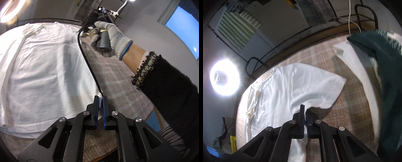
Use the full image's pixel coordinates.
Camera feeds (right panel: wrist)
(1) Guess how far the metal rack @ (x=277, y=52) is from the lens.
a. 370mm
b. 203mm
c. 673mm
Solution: c
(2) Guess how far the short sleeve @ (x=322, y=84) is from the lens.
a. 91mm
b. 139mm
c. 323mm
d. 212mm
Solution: b
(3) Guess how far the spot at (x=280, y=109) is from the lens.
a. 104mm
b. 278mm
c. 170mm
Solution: c
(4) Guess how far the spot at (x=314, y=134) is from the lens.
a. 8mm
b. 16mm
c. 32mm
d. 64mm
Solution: d
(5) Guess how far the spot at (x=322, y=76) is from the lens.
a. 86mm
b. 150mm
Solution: b
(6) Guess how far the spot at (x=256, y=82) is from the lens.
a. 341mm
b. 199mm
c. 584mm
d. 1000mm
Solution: a
